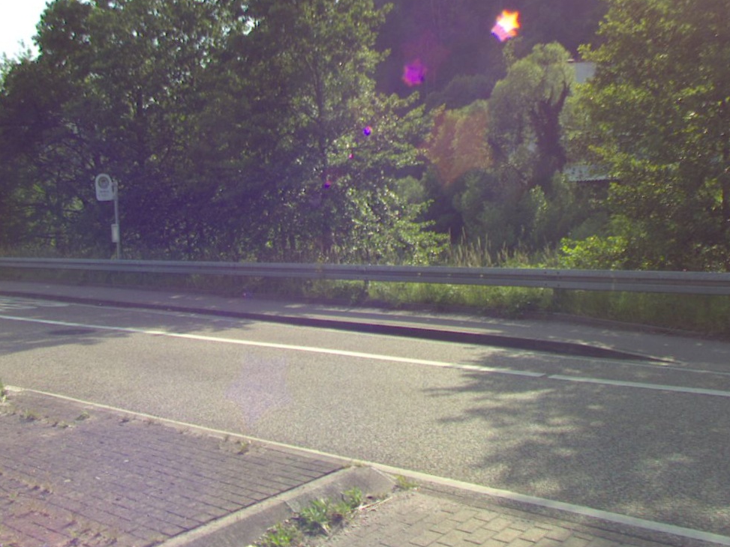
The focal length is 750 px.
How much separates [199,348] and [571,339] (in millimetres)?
5187

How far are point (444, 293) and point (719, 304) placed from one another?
14.5ft

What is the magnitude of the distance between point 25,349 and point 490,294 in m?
7.71

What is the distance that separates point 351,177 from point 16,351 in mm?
11614

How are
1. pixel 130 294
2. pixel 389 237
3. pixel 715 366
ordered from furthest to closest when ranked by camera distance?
pixel 389 237 → pixel 130 294 → pixel 715 366

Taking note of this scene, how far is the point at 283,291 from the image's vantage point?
16.5m

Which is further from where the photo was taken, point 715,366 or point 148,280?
point 148,280

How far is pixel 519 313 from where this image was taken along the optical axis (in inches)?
502

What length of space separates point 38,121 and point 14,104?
113 centimetres

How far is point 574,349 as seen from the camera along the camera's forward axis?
1060 centimetres

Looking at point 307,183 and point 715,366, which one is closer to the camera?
point 715,366

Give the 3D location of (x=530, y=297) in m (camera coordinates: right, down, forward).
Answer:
(2.69, 0.37, 12.85)

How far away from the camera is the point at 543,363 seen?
30.9ft

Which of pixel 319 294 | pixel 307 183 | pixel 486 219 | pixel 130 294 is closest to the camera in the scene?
pixel 319 294

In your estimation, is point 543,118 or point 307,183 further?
point 543,118

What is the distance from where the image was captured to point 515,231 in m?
47.0

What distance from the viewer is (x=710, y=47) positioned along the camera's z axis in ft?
41.3

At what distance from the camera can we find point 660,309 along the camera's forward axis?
11.6 metres

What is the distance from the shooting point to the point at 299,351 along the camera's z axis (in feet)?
33.5

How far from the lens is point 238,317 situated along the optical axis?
591 inches

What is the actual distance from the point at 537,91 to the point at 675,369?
4453 cm

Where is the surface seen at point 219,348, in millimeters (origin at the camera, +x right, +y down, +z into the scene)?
(-2078, 1032, 10562)

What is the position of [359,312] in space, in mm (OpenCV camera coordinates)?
(-133, 705, 14428)
